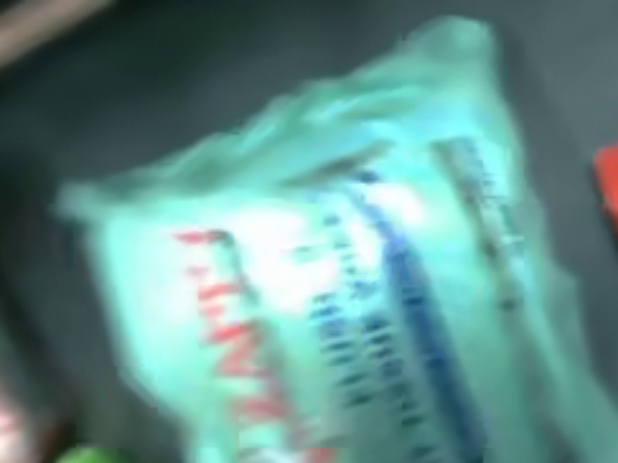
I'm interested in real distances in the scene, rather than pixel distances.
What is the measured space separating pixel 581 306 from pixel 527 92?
0.140 ft

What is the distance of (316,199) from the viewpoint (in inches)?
5.18

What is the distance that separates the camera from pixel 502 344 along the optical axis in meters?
0.131

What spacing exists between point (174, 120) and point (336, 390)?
0.063 m

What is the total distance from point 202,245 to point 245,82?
4.1 centimetres

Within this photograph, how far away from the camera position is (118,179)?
15.8 centimetres

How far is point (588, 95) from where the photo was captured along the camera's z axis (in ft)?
0.510

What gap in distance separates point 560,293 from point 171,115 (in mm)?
80

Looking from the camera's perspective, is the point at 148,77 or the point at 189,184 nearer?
the point at 189,184

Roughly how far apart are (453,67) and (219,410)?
70 millimetres

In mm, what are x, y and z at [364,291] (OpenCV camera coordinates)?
(9, 9, 130)

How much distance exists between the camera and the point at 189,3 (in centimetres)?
16.2

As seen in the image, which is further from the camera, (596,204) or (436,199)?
(596,204)

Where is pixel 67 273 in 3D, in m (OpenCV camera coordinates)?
(-0.046, 0.008, 0.165)

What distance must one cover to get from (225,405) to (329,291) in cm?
2.5

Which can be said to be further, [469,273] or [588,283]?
[588,283]

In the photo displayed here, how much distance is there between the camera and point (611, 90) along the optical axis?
15.5 centimetres

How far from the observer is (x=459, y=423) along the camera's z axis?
132 millimetres

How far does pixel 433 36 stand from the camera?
0.497ft

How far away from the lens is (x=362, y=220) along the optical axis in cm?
13.0

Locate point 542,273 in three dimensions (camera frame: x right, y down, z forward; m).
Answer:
(0.040, 0.007, 0.137)
